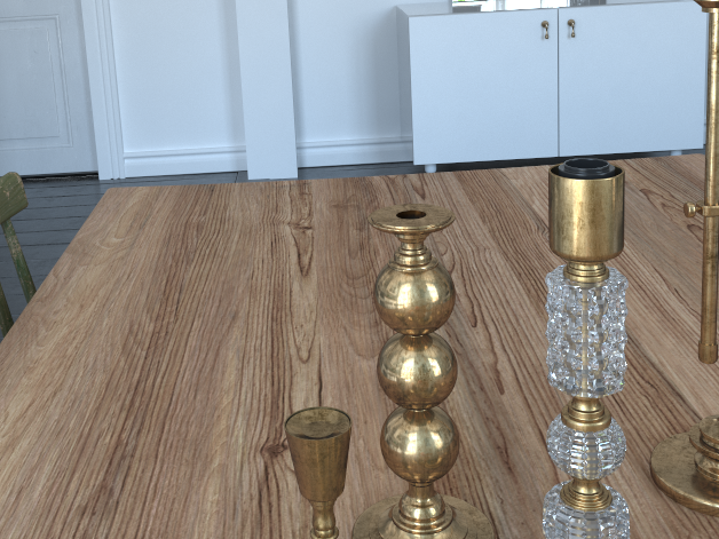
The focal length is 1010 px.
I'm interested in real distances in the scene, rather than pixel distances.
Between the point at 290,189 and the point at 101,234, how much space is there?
34 cm

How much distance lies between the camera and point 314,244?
139 cm

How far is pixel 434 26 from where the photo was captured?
3974mm

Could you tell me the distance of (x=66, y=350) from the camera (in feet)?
3.52

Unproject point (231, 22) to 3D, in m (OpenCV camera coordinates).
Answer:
(-0.58, -1.12, 4.46)

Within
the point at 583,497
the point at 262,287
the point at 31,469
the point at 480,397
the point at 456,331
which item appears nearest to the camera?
the point at 583,497

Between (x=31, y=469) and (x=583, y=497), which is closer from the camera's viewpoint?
(x=583, y=497)

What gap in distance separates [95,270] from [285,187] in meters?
0.45

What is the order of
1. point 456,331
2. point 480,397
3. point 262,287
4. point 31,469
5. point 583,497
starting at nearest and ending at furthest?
point 583,497, point 31,469, point 480,397, point 456,331, point 262,287

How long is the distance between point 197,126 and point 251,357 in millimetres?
3699

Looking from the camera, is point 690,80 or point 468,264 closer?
point 468,264

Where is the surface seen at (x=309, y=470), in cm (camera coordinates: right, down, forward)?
(-3, 12, 63)

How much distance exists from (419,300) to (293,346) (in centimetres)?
44

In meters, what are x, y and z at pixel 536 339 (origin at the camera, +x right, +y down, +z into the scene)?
(0.18, 0.07, 1.07)

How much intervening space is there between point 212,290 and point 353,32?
346 centimetres

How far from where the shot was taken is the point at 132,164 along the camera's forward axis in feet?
15.2

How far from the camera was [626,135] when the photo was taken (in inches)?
164

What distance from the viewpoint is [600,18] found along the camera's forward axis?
4.00 meters

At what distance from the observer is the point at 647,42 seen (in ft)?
13.3

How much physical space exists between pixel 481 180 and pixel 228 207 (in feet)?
1.37

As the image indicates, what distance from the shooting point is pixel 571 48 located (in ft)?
13.2

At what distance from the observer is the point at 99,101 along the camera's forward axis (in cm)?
452

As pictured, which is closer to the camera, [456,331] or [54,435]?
[54,435]
